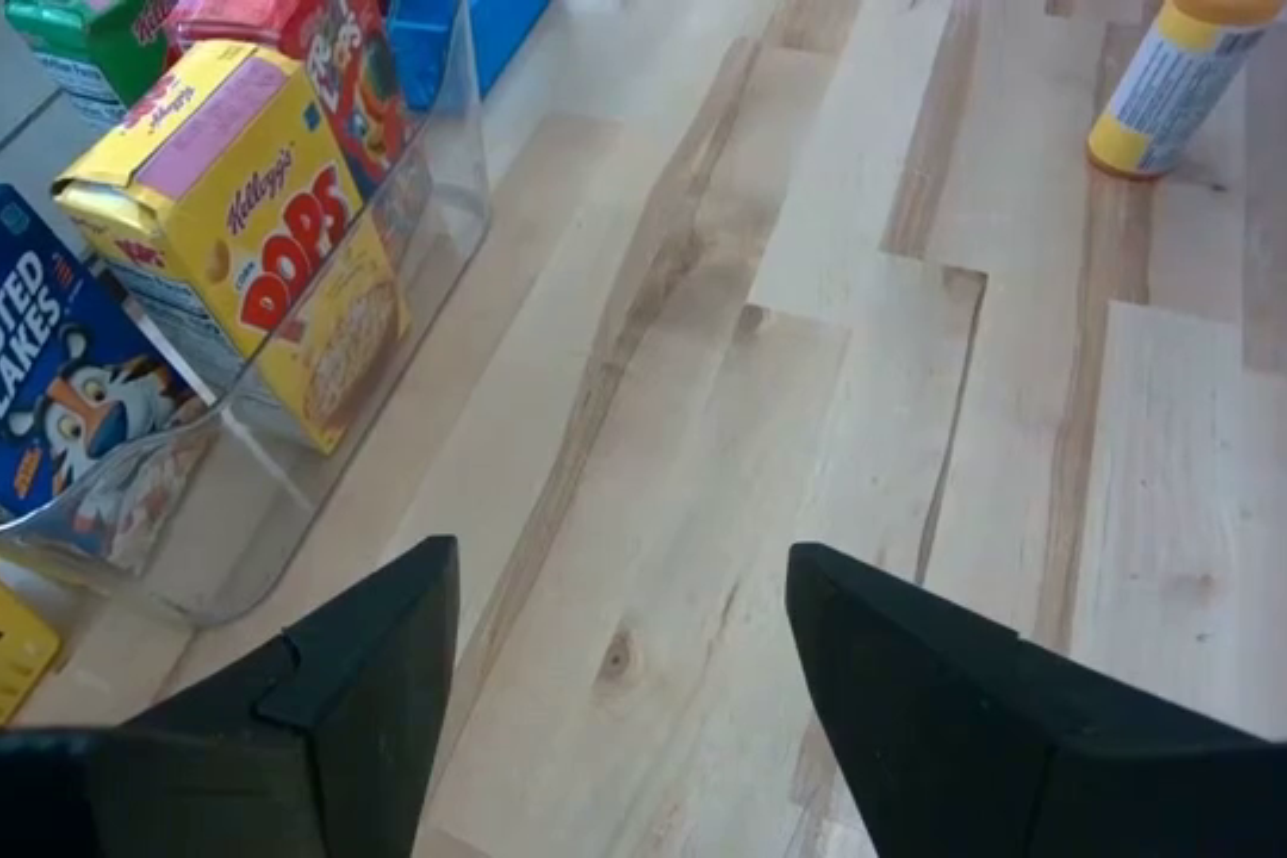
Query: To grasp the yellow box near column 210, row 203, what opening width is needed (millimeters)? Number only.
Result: 78
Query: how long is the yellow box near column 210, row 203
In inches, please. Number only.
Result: 4.9
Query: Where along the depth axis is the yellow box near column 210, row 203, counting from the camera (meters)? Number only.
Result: 0.211
